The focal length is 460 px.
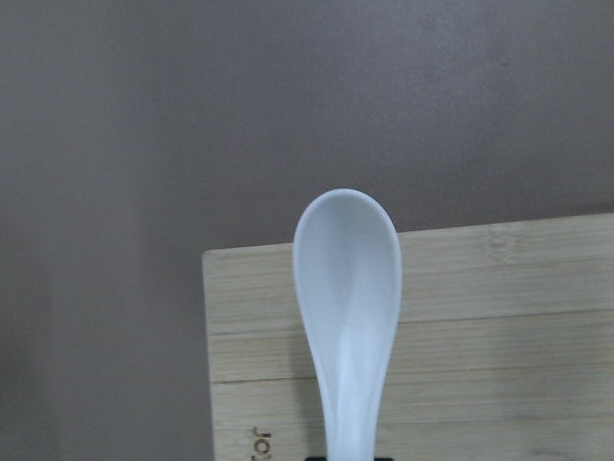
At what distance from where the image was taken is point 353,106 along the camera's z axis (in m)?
0.242

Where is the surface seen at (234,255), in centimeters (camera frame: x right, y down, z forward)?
(-3.6, 1.2, 23.1)

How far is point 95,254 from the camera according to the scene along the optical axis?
0.833 ft

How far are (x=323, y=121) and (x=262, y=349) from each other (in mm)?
121

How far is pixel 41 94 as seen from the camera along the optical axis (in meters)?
0.267

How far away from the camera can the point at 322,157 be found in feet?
0.794

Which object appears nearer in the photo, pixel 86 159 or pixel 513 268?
pixel 513 268

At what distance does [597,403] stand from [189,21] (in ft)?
0.913

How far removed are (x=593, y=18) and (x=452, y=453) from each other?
8.74 inches

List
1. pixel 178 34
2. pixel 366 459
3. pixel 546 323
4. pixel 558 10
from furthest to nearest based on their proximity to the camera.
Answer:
pixel 178 34, pixel 558 10, pixel 546 323, pixel 366 459

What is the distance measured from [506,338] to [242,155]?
0.519 feet

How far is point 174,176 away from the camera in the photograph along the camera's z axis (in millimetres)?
252

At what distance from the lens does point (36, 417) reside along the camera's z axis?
0.250 meters

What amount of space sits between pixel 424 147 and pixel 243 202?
98mm

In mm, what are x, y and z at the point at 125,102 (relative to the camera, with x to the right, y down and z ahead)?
(-102, -72, 260)

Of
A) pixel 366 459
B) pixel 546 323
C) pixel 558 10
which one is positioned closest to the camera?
pixel 366 459

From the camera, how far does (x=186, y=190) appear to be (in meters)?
0.250

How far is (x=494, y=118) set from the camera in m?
0.232

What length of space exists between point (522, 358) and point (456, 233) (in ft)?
0.205

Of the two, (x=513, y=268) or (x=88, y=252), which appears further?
(x=88, y=252)

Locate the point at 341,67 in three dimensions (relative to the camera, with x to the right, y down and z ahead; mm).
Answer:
(18, -86, 245)

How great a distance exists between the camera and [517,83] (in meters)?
0.232
